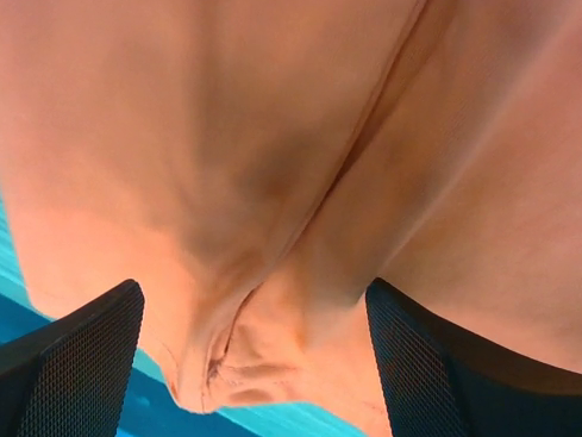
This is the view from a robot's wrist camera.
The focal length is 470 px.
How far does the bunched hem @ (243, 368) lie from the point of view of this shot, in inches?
7.6 in
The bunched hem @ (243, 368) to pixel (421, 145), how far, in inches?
4.9 in
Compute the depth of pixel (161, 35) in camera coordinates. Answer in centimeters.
11.2 cm
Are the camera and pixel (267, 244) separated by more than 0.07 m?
Yep
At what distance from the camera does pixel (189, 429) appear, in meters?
0.324 m
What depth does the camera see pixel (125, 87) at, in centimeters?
12.6 cm
